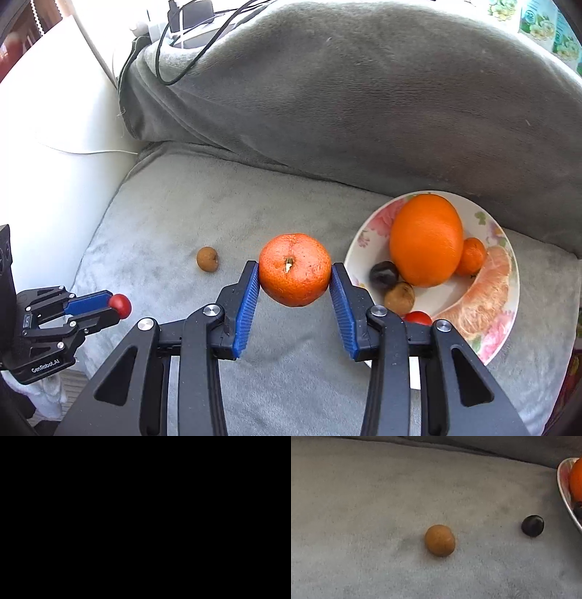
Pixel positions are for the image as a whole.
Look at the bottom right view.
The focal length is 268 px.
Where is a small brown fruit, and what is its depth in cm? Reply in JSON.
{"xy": [438, 541], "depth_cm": 22.2}
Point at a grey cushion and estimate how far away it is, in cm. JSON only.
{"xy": [297, 531], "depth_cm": 21.2}
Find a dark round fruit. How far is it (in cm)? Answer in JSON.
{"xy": [532, 525], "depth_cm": 26.6}
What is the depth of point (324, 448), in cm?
26.7
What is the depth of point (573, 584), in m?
0.26
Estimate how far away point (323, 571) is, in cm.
20.2
